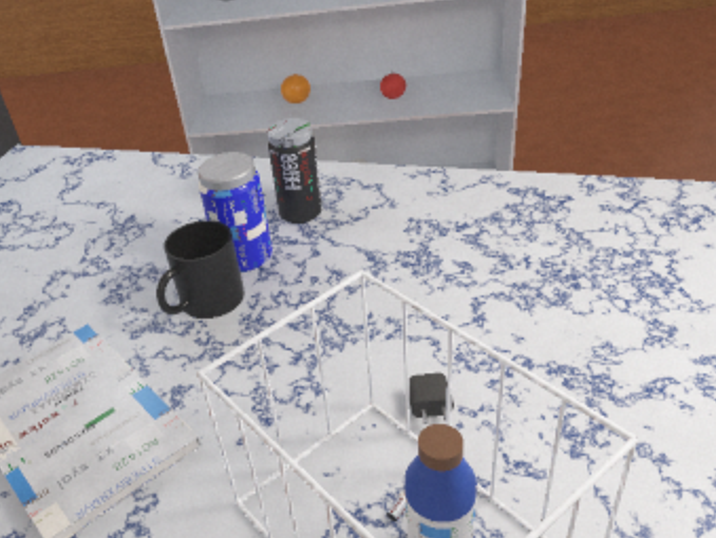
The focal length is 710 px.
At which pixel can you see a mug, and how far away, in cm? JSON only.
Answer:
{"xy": [203, 277], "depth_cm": 77.8}

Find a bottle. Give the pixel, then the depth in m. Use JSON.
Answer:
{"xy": [440, 507], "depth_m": 0.489}

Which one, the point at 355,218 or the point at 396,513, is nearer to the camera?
the point at 396,513

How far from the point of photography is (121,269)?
35.65 inches

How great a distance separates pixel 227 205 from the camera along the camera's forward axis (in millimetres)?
813

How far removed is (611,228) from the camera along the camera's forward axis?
2.951ft

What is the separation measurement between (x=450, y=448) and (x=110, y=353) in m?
0.438

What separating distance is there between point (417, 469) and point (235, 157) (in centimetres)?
47.6

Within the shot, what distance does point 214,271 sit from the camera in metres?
0.779

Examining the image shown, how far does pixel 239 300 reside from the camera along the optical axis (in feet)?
2.724

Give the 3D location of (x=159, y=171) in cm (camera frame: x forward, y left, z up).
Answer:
(110.5, 31.8, 15.5)

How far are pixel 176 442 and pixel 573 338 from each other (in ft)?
1.360

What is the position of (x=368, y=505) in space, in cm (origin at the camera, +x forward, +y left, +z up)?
(60.9, -0.8, -20.4)

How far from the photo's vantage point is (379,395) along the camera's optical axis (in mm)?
707

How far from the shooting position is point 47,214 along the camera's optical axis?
1.030 m

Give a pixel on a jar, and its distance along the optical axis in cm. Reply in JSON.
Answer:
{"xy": [237, 205], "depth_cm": 81.6}

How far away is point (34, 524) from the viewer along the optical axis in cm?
58.9

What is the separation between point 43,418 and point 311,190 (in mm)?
437
